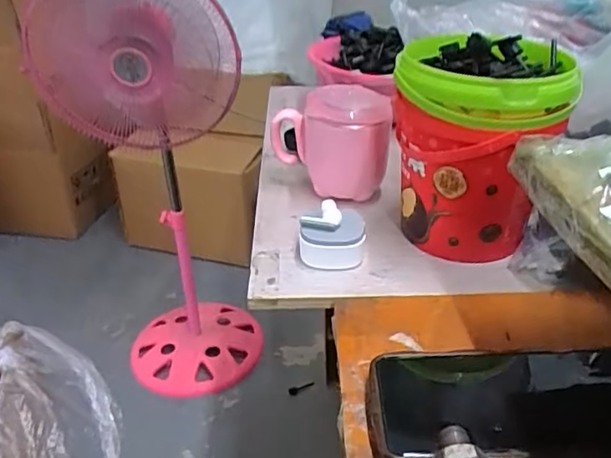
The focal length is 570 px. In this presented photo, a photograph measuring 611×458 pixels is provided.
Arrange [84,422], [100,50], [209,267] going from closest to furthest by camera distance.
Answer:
[84,422] → [100,50] → [209,267]

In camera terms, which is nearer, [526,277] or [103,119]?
[526,277]

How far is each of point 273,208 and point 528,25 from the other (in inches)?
11.57

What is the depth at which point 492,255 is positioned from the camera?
1.519 feet

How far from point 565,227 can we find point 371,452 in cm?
15.9

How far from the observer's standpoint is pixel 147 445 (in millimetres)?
1173

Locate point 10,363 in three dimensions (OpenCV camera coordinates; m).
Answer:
(-0.370, 0.170, 0.745)

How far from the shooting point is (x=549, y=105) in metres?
0.388

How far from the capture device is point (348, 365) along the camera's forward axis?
36.3 centimetres

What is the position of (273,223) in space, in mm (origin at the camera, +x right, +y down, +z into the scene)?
(-28, -5, 511)

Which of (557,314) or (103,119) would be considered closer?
(557,314)

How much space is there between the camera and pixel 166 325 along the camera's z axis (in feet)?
4.651

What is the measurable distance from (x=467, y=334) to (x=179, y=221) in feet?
2.975

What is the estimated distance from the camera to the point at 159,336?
138.9cm

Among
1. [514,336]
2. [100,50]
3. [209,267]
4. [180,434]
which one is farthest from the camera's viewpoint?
[209,267]

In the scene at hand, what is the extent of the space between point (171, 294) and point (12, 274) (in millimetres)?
547

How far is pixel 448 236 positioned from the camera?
454 mm

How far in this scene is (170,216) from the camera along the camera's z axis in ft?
3.954

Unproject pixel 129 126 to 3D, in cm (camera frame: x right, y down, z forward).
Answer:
(-31.1, -18.2, 104.1)

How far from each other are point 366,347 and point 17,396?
1.699 ft

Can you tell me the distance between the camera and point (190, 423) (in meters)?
1.228

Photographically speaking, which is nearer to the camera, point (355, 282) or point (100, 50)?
point (355, 282)

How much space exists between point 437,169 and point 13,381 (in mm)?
585
